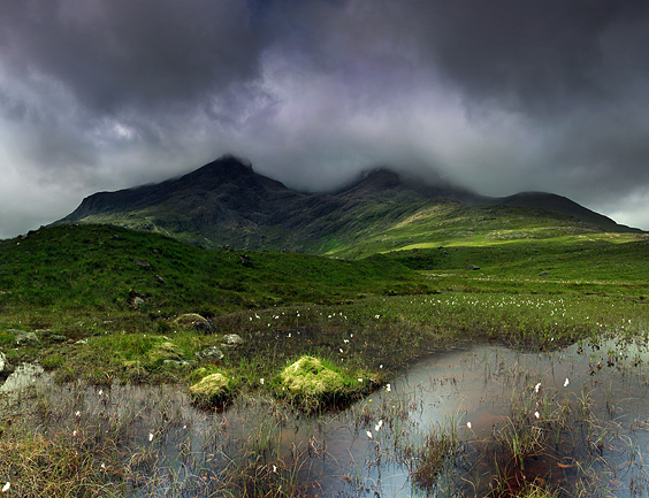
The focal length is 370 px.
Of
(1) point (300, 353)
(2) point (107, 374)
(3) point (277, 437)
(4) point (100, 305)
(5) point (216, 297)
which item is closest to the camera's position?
(3) point (277, 437)

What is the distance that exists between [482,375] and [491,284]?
164 feet

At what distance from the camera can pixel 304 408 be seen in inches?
441

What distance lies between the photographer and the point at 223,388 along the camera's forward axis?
39.1 feet

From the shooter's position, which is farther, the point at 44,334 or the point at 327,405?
the point at 44,334

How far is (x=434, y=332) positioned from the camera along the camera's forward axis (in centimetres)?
2376

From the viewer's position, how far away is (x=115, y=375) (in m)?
13.4

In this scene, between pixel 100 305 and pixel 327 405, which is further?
pixel 100 305

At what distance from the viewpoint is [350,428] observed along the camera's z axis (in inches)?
394

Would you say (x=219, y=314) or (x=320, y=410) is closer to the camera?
(x=320, y=410)

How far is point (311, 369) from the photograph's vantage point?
13.0 meters

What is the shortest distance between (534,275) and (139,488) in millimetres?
90596

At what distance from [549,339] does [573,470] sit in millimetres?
15460

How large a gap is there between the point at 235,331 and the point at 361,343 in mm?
8211

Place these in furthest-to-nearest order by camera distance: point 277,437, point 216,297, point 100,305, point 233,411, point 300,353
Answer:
1. point 216,297
2. point 100,305
3. point 300,353
4. point 233,411
5. point 277,437

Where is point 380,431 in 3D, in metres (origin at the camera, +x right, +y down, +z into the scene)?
(1.48, 5.07, 9.80)

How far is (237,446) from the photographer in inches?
334

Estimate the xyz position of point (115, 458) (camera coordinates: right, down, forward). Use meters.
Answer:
(-4.73, 4.76, 7.42)

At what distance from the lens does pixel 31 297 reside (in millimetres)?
25599

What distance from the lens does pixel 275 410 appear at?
10.8 meters

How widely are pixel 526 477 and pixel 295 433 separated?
5353 millimetres

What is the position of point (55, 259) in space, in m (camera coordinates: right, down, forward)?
(-25.12, 1.14, 32.17)

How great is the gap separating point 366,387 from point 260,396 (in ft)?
12.8
